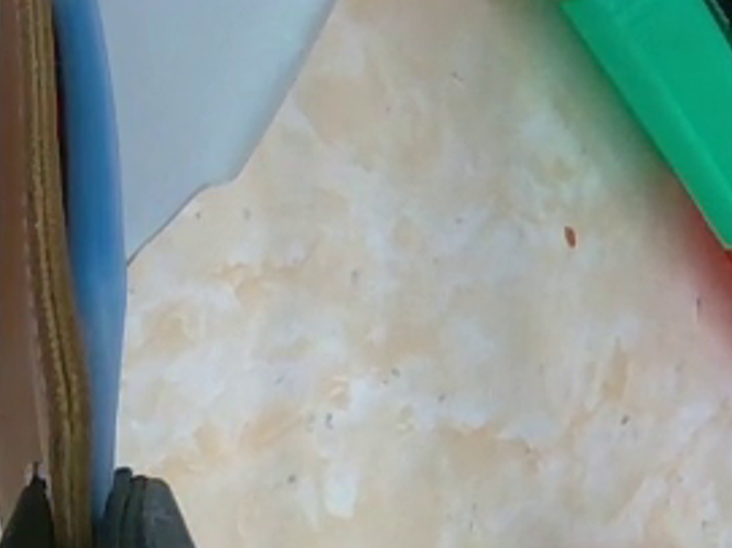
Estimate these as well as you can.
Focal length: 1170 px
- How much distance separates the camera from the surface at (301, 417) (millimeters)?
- Looks like 303 mm.
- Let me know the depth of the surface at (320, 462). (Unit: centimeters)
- It's roughly 30.9 cm from the lens.
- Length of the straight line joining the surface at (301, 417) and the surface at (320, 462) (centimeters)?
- Around 1.5 cm, point to point.
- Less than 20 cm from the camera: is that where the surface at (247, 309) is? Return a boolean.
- false
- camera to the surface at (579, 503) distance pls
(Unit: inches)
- Approximately 15.8 in.
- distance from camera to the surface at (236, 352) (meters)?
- The surface at (236, 352) sits about 0.286 m away.
